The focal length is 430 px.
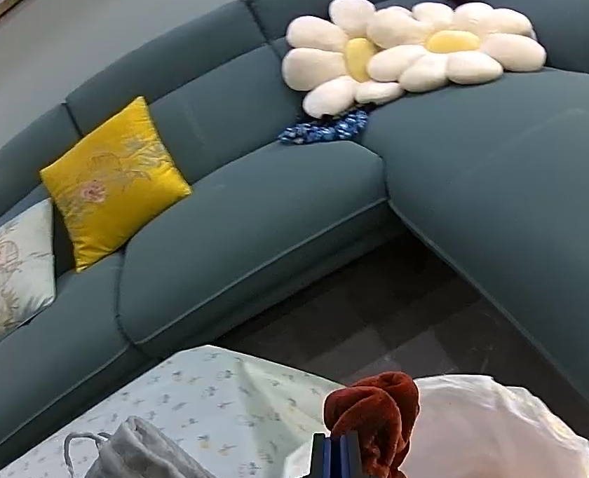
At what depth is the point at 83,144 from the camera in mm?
1270

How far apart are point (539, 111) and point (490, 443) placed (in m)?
0.732

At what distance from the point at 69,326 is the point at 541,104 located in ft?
4.021

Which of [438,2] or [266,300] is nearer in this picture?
[266,300]

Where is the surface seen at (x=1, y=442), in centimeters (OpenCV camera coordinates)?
(-82.6, 48.9, 89.9)

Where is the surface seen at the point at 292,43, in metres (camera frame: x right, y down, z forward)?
(-0.019, -0.663, 1.357)

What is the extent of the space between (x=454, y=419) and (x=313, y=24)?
1337mm

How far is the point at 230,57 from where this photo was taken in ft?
4.679

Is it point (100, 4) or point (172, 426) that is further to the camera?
point (100, 4)

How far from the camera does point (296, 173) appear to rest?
3.396ft

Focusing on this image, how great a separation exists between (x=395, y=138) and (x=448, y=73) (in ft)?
1.050

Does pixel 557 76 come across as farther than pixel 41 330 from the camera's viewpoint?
No

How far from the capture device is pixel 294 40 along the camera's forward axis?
1.352 meters

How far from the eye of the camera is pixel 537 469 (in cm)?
29.5

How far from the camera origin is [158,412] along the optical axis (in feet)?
1.673

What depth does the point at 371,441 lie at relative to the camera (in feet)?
0.394

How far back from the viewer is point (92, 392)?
94.0cm

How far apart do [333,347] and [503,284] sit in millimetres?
593

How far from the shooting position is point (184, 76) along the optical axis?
1.405 m

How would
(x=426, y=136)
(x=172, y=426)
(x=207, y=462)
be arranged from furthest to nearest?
(x=426, y=136) → (x=172, y=426) → (x=207, y=462)

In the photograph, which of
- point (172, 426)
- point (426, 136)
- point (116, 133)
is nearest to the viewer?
point (172, 426)

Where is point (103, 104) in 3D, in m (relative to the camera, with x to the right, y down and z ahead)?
(-0.660, -0.499, 1.370)

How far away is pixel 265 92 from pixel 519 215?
1.017 metres
